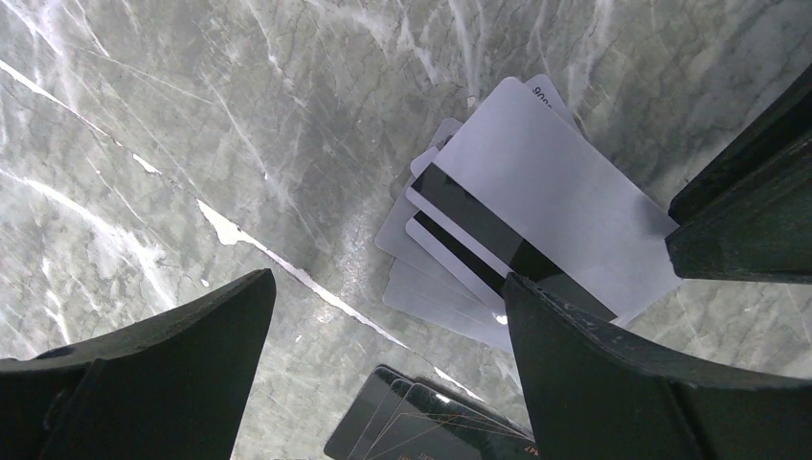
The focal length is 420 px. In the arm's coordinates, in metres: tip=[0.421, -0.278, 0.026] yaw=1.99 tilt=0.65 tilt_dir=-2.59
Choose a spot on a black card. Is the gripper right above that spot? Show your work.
Black card: pixel (350, 426)
Spot straight below the gripper: (391, 271)
Error right in the picture ≈ -0.018 m
Error up in the picture ≈ -0.075 m
Picture right, in the arm's axes = (cos(yaw), sin(yaw)) = (cos(1.99), sin(1.99)) = (-0.407, 0.913)
Picture up, in the arm's axes = (-sin(yaw), cos(yaw)) = (-0.913, -0.407)
Move = error right × picture right + error up × picture up = -0.018 × (-0.407, 0.913) + (-0.075) × (-0.913, -0.407) = (0.076, 0.014) m
Goal = tip + move = (0.421, -0.278) + (0.076, 0.014) = (0.497, -0.264) m
Distance to move = √(0.076² + 0.014²) = 0.077 m
Lined up (within 0.02 m)? 0.077 ≥ 0.02, so no
